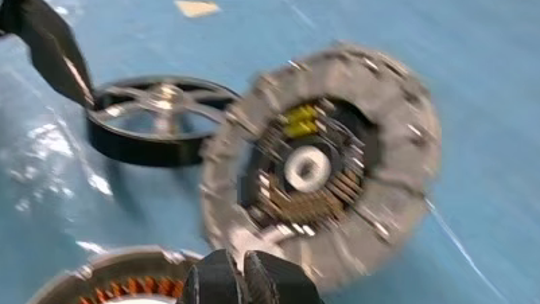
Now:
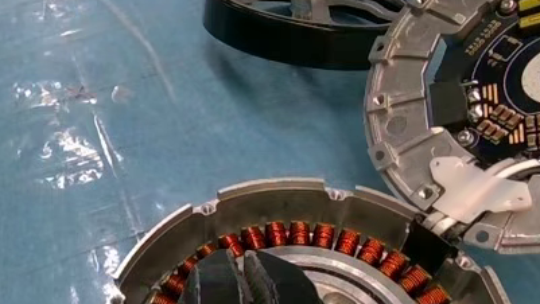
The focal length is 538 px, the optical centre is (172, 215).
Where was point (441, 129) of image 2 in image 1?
[239, 208]
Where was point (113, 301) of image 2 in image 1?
out of view
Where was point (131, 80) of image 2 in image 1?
[57, 167]
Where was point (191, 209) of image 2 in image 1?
[73, 275]
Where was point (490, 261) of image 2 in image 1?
hidden
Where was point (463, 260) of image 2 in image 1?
hidden
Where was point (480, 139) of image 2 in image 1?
[264, 213]
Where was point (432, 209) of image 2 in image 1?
hidden
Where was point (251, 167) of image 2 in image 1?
[139, 234]
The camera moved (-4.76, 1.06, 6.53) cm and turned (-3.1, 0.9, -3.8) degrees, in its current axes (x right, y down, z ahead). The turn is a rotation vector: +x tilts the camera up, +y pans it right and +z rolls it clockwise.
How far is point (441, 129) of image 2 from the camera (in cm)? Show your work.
Same point in image 1: (239, 208)
Lens distortion: small
With the camera's turn undone = (239, 208) rotated by (3.1, -0.9, 3.8) degrees = (232, 183)
Parallax in x = 232 − 441 = -209 px
Pixels from centre = 232 − 172 = 60 px
Depth = (focal length × move right − pixels from centre × move ahead) ÷ parallax = (538 × (-4.76) − 60 × 6.53) ÷ (-209) = (-2560.88 − 391.8) ÷ (-209) = -2952.68 ÷ (-209) = 14.1 cm
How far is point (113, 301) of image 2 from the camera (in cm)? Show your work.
Same point in image 1: out of view, so can't triangulate
Estimated depth ≈ 12.7 cm
